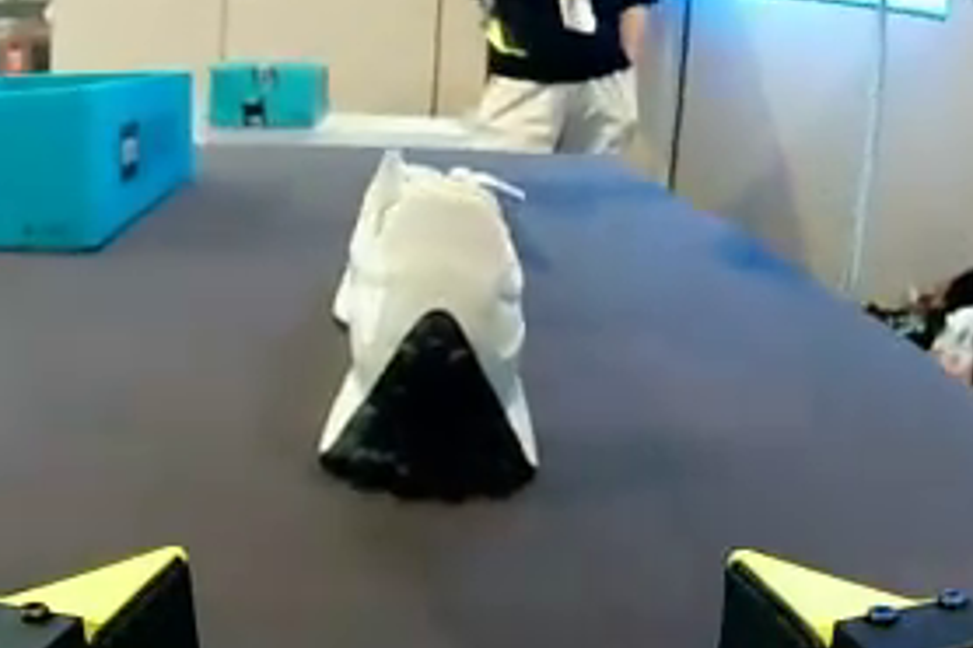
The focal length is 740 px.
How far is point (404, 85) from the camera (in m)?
2.454
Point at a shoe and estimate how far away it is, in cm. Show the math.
Pixel: (425, 415)
Opposite edges: (423, 494), (461, 171)
Span in pixels = sqrt((461 - 423)**2 + (494 - 171)**2) = 325 px
Actual span ~ 12.9 cm
Distance from the camera = focal length * actual span / span in pixels = 740 * 12.9 / 325 = 29.4 cm
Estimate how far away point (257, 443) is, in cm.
32.2
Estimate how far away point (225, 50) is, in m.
2.506
